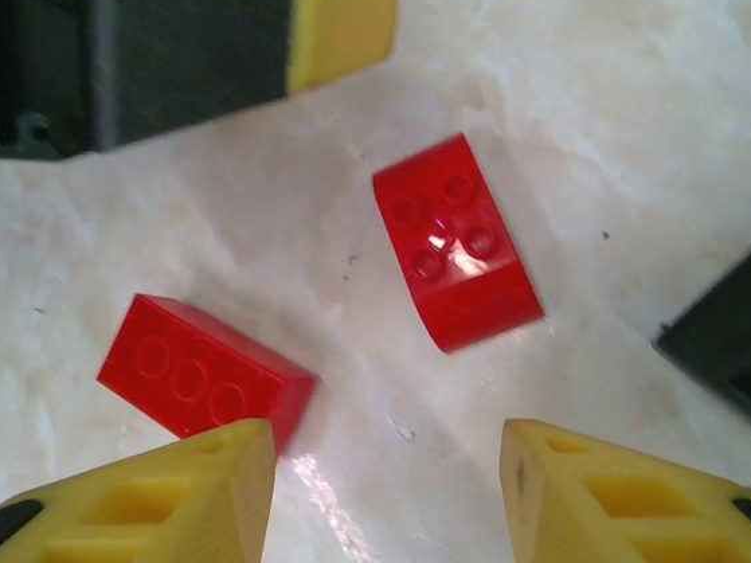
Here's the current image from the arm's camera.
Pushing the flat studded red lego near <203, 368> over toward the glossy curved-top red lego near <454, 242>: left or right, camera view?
Right.
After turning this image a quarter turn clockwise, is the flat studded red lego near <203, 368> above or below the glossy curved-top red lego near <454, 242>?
Above.
